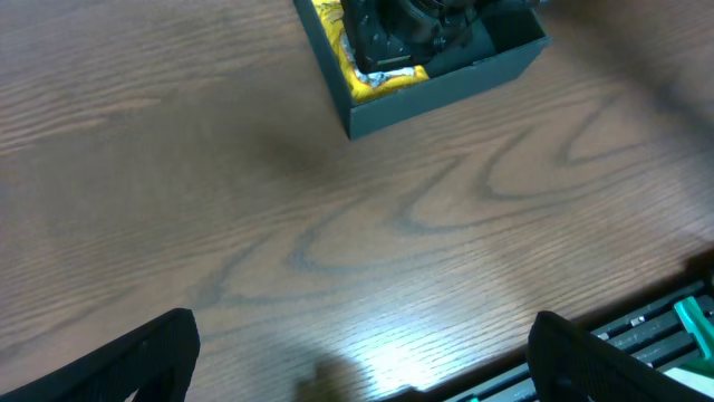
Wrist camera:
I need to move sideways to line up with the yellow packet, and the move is 1cm right.
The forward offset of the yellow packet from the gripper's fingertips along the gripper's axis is 27cm.
